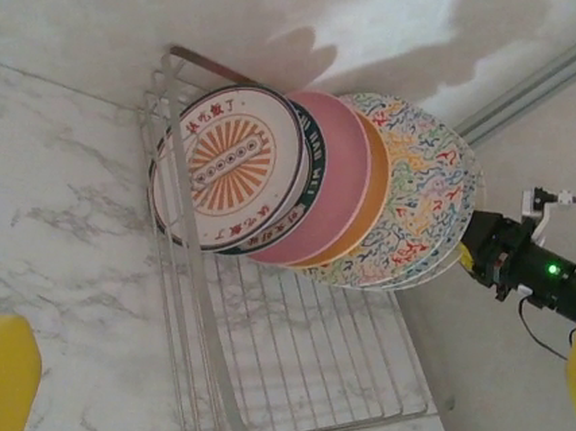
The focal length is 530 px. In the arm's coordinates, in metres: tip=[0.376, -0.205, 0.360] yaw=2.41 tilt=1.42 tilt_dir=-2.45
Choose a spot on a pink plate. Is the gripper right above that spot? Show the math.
Pink plate: at (336, 205)
Spot straight below the gripper: below the picture
Error right in the picture ≈ 0.210 m
Error up in the picture ≈ 0.320 m
Picture right, in the arm's axes = (cos(yaw), sin(yaw)) = (cos(2.41), sin(2.41)) = (-0.744, 0.668)
Picture up, in the arm's axes = (-sin(yaw), cos(yaw)) = (-0.668, -0.744)
Move = error right × picture right + error up × picture up = 0.210 × (-0.744, 0.668) + 0.320 × (-0.668, -0.744) = (-0.370, -0.098) m
New position = tip + move = (0.376, -0.205) + (-0.370, -0.098) = (0.006, -0.303) m
Length of the move = √((-0.370)² + (-0.098)²) = 0.383 m
Lined up (within 0.02 m)? 0.383 ≥ 0.02, so no
